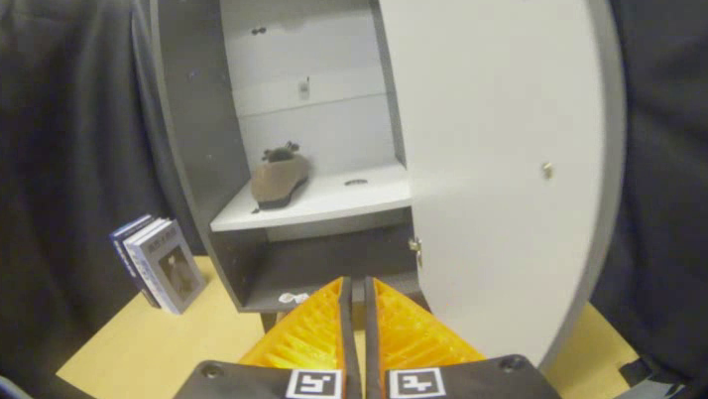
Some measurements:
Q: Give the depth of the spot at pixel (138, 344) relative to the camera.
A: 589mm.
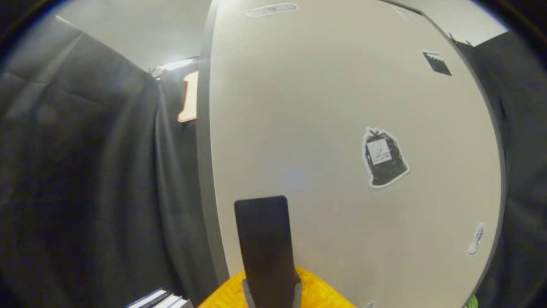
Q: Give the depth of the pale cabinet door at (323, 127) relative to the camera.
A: 146mm.
